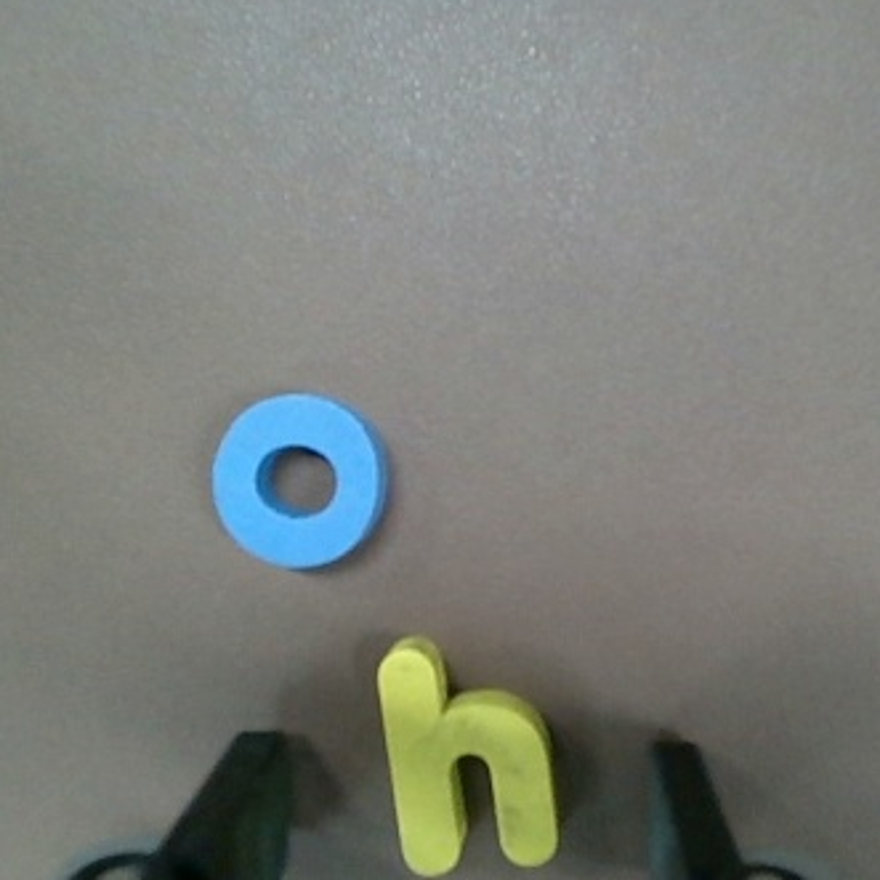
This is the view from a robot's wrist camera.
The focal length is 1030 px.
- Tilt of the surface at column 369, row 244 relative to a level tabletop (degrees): 0°
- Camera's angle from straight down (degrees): 10°
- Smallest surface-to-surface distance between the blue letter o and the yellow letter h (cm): 1.5 cm
